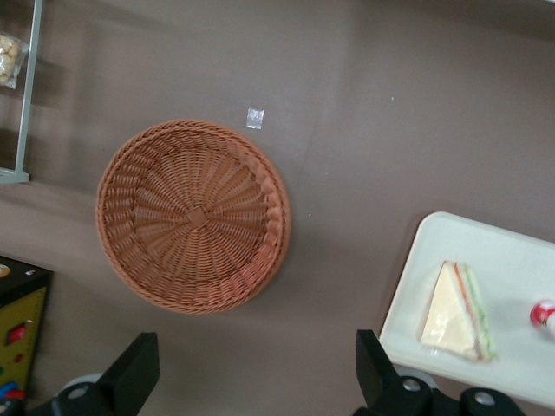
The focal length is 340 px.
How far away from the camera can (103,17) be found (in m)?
0.52

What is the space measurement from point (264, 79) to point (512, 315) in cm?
56.1

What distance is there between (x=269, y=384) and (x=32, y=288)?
424 millimetres

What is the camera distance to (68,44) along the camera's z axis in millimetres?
529

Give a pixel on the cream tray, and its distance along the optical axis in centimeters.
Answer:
(520, 252), 54.4 centimeters

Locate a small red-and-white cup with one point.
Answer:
(543, 314)

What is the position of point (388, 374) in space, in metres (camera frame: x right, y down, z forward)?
(0.036, 0.054, 0.111)

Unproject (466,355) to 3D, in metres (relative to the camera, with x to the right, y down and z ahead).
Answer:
(0.317, 0.244, 0.570)

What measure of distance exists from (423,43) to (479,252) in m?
0.34

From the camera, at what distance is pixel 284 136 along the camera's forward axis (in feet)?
1.76

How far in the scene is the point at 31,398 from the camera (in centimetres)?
61.5

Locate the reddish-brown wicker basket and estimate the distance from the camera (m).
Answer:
[130,174], 0.518 m

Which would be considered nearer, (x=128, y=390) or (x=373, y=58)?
(x=128, y=390)

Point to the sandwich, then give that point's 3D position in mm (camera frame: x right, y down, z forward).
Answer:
[458,310], at (298, 163, 559)

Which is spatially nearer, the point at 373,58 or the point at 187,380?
the point at 373,58

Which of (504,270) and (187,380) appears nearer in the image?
(504,270)

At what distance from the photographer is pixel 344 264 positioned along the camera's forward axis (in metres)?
0.56

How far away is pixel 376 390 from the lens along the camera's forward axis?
0.373ft

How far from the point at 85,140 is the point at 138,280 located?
0.805 feet

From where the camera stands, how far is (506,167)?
1.741 feet

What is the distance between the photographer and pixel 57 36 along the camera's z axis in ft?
1.73
